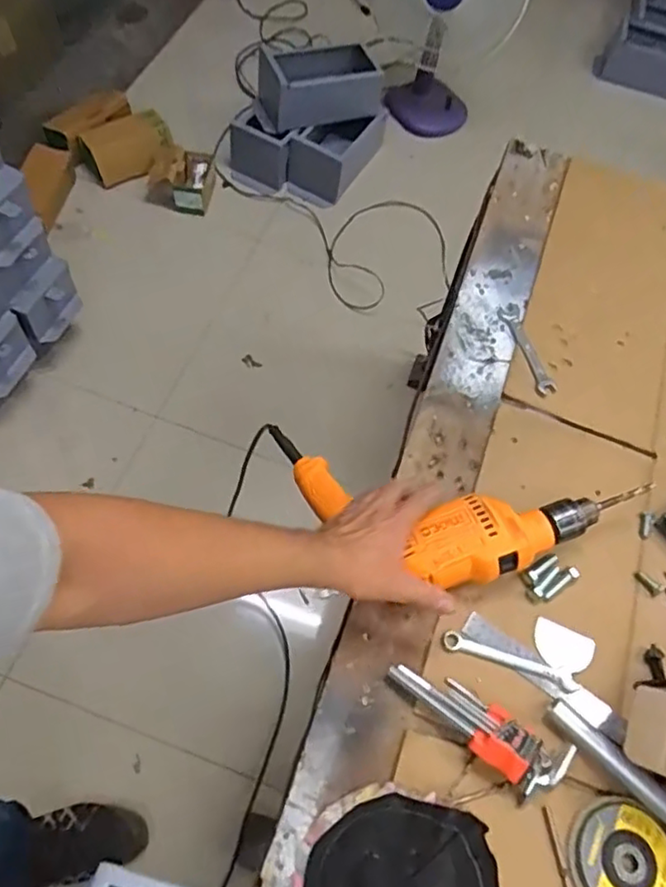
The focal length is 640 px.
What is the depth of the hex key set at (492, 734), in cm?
57.8
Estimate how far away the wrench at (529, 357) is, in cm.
81.0
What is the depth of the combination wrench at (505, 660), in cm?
62.7
